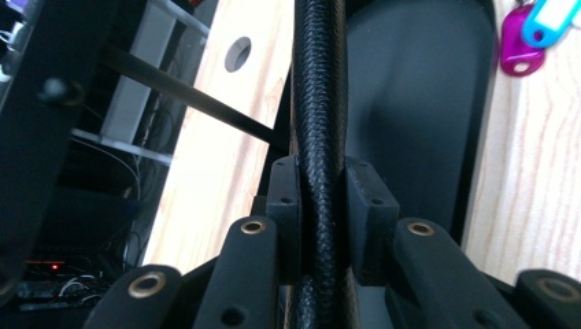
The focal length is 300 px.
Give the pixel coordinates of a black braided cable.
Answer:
(318, 103)

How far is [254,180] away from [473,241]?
200mm

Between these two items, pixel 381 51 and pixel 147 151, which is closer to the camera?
pixel 381 51

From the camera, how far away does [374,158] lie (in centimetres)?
23.1

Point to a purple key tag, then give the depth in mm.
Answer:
(517, 52), 185 mm

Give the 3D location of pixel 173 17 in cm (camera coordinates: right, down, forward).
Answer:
(-57.4, -72.2, 144.4)

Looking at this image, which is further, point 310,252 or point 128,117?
point 128,117

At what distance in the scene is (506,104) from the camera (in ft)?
0.606

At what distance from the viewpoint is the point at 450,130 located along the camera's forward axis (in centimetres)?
19.9

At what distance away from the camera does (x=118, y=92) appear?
130.8 centimetres

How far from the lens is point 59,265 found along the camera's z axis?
4.801ft

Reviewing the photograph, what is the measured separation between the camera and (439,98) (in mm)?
210

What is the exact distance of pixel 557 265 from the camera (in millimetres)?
154

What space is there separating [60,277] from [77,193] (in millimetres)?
597

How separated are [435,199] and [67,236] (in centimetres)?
164.5

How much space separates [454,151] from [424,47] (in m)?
0.088

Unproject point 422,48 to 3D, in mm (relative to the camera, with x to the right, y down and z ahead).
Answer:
(101, -89, 227)

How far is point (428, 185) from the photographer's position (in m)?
0.200

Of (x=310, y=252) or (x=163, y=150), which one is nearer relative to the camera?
(x=310, y=252)
